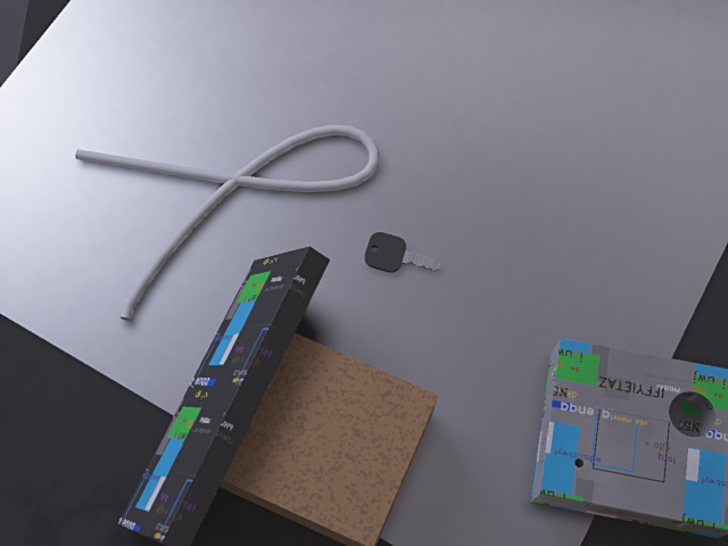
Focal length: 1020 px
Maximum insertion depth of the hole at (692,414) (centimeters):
2
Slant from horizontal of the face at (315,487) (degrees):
0
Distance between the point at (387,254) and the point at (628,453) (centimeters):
18
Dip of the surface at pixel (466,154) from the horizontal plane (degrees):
0
